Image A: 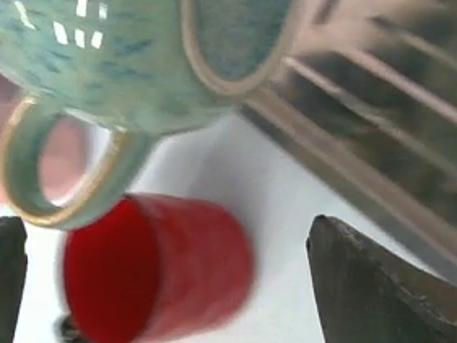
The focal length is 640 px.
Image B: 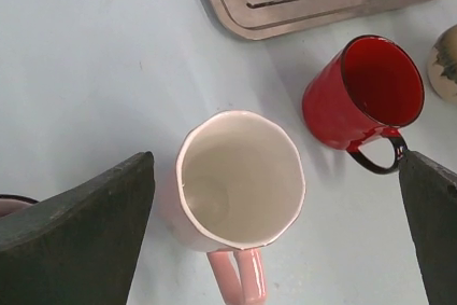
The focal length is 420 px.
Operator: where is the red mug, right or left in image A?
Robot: left
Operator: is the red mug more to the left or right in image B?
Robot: right
